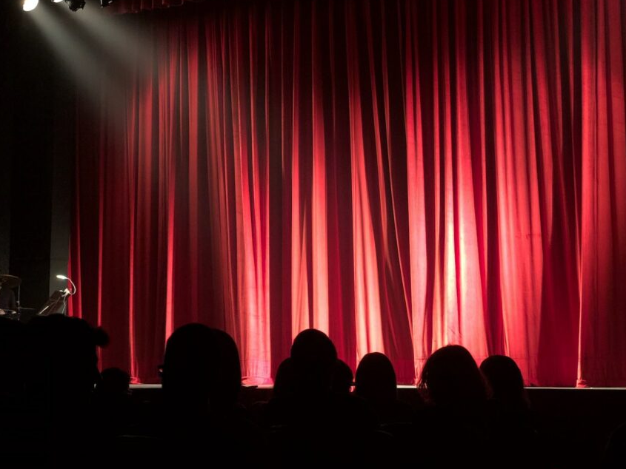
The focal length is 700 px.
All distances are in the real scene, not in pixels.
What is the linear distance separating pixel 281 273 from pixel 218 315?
75 cm

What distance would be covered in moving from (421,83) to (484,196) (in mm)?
1266

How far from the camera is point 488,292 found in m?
6.17

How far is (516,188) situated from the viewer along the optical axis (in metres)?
6.19

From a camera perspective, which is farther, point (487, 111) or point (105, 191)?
point (105, 191)

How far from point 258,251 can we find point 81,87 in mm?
2870

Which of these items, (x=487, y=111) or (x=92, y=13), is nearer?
(x=487, y=111)

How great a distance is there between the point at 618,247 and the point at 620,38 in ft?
5.89

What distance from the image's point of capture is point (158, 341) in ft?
23.3

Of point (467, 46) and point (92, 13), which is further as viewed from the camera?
point (92, 13)

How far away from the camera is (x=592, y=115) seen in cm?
595

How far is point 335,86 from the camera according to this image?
22.7ft

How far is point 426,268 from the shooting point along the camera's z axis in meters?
6.42

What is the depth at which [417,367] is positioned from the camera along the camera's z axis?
6295 millimetres

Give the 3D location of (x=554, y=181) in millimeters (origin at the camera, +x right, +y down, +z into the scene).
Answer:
(2121, -465, 6116)

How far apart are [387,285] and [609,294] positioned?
1915 millimetres

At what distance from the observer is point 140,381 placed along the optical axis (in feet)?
23.5

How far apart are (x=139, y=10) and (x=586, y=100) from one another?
4.57 metres

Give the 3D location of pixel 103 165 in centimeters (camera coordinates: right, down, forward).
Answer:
(-226, -75, 764)

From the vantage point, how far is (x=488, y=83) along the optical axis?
6.40m

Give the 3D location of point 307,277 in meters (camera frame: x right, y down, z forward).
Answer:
(-0.05, 0.41, 6.80)
